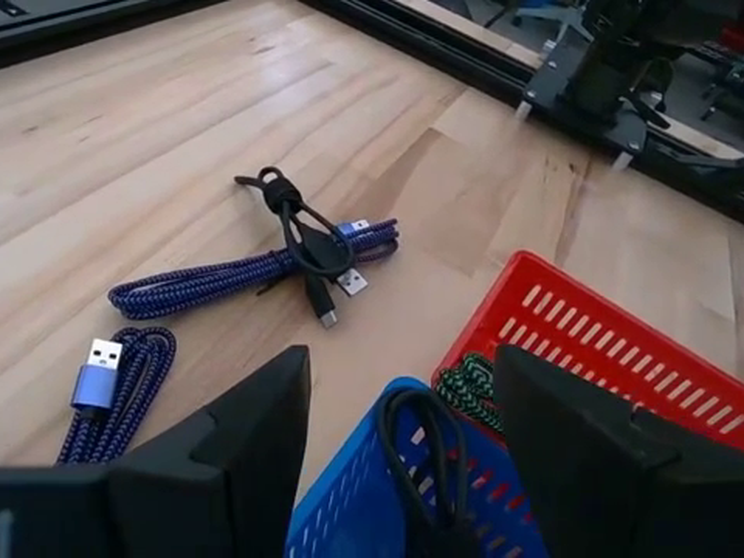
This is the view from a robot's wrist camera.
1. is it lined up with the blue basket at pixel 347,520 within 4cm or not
No.
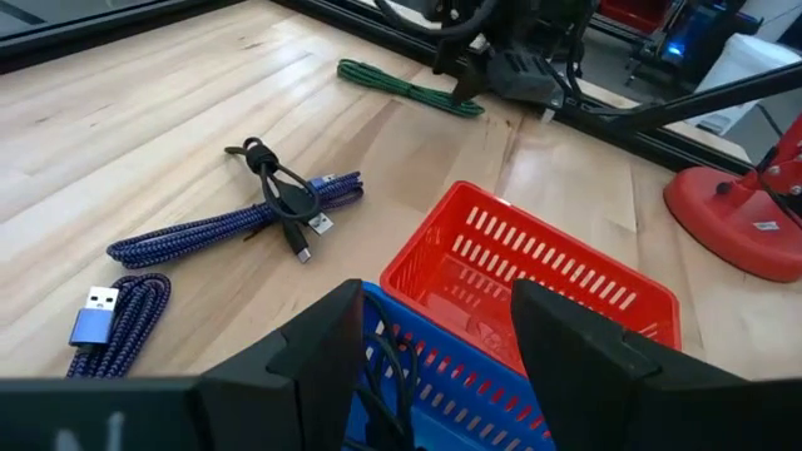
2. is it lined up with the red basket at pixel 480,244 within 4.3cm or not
No.
